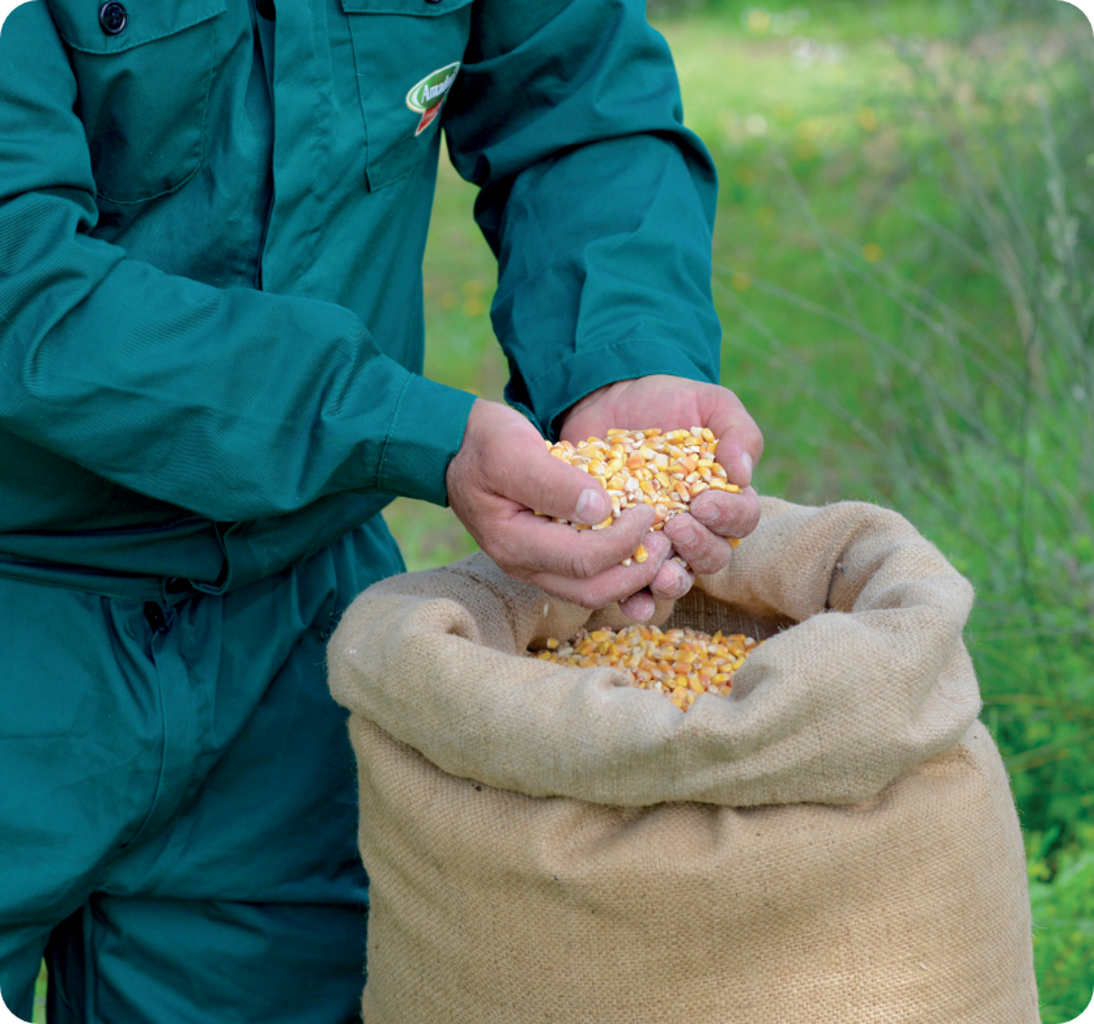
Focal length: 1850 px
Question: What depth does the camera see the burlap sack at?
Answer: Roughly 116 cm.

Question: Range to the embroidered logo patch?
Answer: Roughly 142 cm.

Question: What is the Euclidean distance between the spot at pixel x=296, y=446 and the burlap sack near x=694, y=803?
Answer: Roughly 36 cm.

